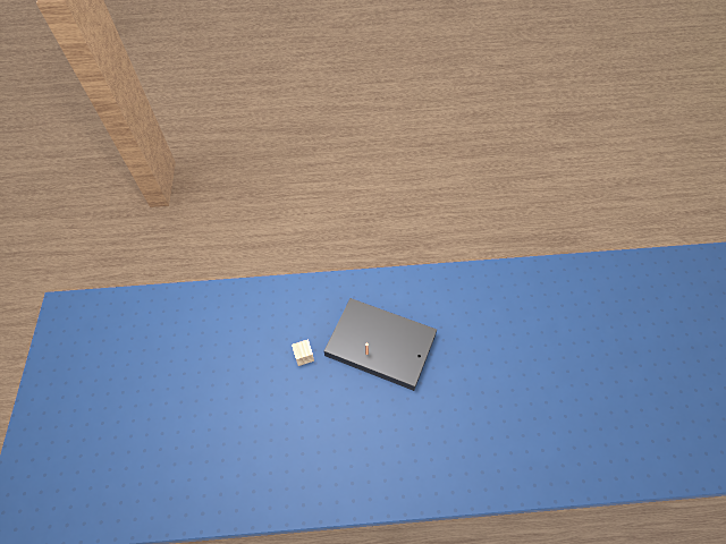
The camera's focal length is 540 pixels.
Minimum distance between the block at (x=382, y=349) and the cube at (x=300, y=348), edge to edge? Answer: 0.023 meters
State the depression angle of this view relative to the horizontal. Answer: 58°
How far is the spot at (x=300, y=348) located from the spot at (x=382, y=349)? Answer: 0.165 meters
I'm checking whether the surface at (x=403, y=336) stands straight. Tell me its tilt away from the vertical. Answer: 90°
